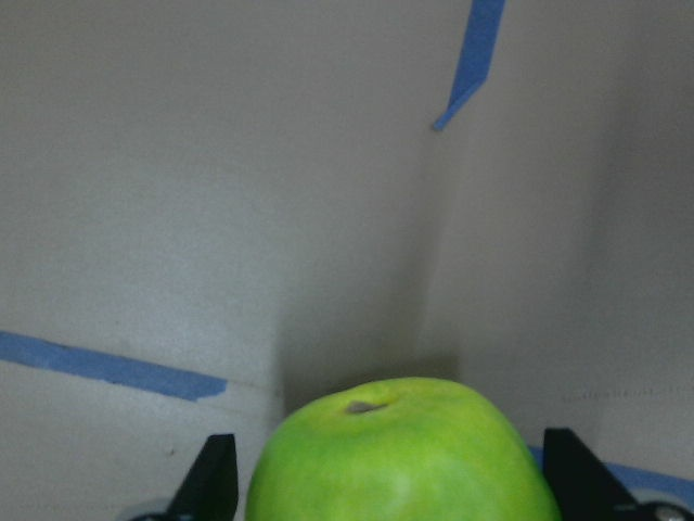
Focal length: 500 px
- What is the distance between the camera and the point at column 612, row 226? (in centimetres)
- 16.0 centimetres.
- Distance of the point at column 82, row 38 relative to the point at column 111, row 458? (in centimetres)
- 13.9 centimetres.
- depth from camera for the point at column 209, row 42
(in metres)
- 0.159 metres.
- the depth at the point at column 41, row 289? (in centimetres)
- 16.8 centimetres.
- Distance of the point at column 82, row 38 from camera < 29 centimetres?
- Yes.
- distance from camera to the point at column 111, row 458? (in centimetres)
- 17.2 centimetres.
